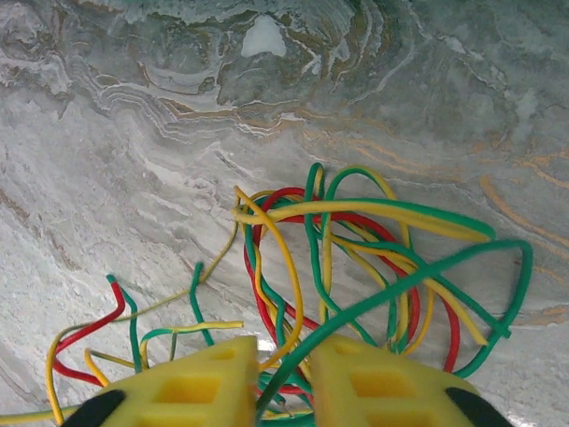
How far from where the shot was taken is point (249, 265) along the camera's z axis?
0.160 metres

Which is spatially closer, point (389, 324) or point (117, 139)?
point (389, 324)

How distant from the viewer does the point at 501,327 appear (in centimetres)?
12.5

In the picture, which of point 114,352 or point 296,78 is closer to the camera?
point 296,78

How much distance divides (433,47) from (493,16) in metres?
0.020

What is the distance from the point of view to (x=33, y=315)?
22.9 centimetres

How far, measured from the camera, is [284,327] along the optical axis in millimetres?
150

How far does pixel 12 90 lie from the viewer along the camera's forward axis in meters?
0.227

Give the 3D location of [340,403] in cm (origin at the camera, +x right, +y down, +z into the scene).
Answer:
(0.9, 3.2, 6.0)

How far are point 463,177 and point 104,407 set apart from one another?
0.411 ft

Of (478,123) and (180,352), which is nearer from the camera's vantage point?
(478,123)

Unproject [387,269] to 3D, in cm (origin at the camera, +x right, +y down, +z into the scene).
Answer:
(4.0, 2.2, 14.1)

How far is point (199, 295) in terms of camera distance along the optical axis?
17.7 centimetres

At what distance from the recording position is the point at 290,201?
15.0cm

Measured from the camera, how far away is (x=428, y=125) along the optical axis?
133mm

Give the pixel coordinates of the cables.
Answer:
(374, 260)

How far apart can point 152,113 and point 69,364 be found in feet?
0.524

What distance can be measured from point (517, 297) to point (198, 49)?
0.547 ft
